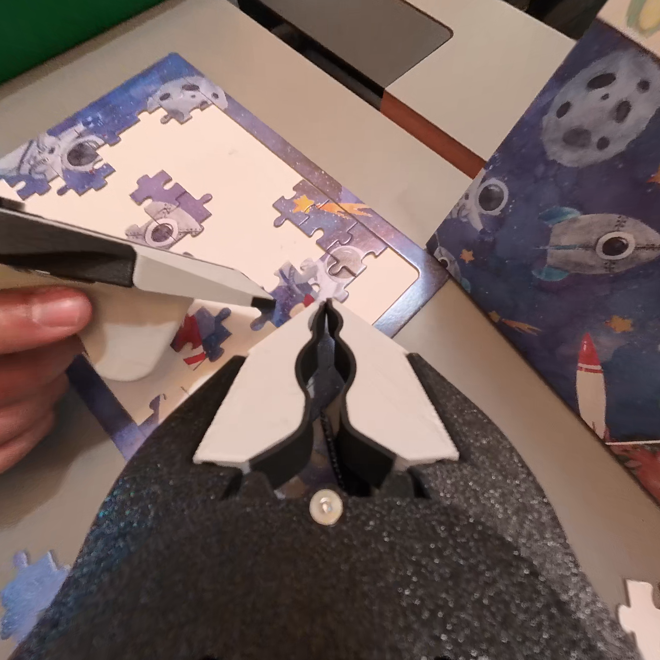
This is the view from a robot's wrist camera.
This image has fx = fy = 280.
What's the camera's distance to point <613, 38>?
A: 9 cm
B: 16 cm
A
The picture-covered puzzle box @ <571, 232> and point <307, 282>: which one is nearer to the camera?
A: point <307, 282>
B: the picture-covered puzzle box @ <571, 232>
B
How far back from the lens is point <559, 452>?
A: 15 cm
B: 9 cm
A
please estimate depth for point <514, 151>
A: 24 cm
B: 6 cm
C: 48 cm
D: 12 cm
D
Verify: point <243, 134> has smaller depth from the camera than point <524, 405>.
A: No
B: Yes
A
Give me the depth of point <466, 38>.
A: 51 cm
B: 222 cm
C: 106 cm
D: 24 cm
D
Not the pixel distance, the real one: how far is point <514, 151> from point <613, 38>, in centimeters? No need to be exact.
4 cm
